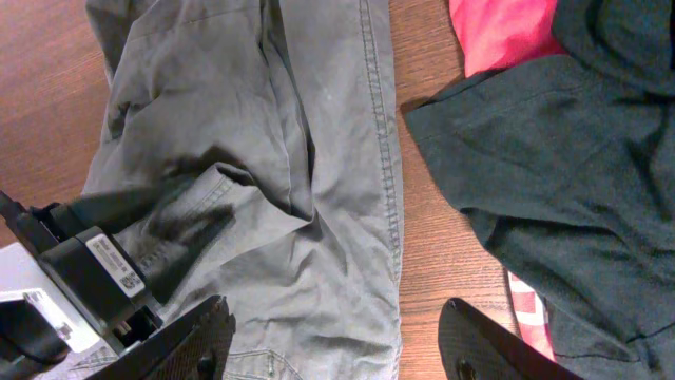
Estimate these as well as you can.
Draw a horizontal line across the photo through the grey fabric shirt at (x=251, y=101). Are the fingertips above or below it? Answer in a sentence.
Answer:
In the photo, the fingertips are below the grey fabric shirt at (x=251, y=101).
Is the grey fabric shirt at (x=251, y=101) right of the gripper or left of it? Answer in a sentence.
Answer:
The lateral correction needed for the grey fabric shirt at (x=251, y=101) is to the left.
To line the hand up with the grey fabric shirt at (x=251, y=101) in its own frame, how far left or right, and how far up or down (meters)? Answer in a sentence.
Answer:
The sideways and vertical offset from the gripper's axis to the grey fabric shirt at (x=251, y=101) is 0.063 m left and 0.024 m up.
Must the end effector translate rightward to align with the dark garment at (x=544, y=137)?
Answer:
yes
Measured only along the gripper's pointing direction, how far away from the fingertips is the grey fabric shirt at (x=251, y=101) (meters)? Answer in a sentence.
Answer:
Moving straight along its axis, the tool tip reaches the level of the grey fabric shirt at (x=251, y=101) after 0.188 m.
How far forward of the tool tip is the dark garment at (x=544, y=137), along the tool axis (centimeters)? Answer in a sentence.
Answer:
The dark garment at (x=544, y=137) lies ahead of the gripper tips, along the gripper axis, by 13.7 cm.
